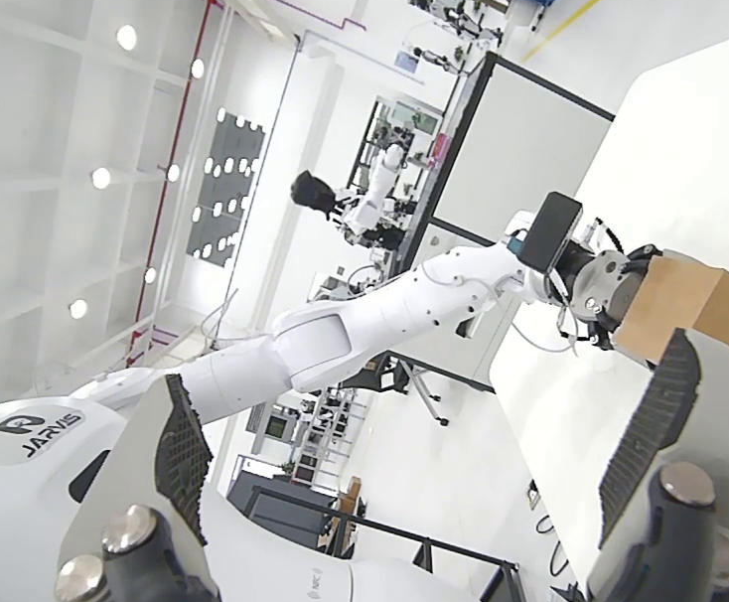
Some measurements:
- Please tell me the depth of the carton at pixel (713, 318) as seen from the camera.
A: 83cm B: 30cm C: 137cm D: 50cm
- B
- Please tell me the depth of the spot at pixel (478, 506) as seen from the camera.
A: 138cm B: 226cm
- B
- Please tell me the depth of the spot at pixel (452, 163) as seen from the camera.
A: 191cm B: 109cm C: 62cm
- B
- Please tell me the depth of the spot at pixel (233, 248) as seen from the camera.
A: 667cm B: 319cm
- A
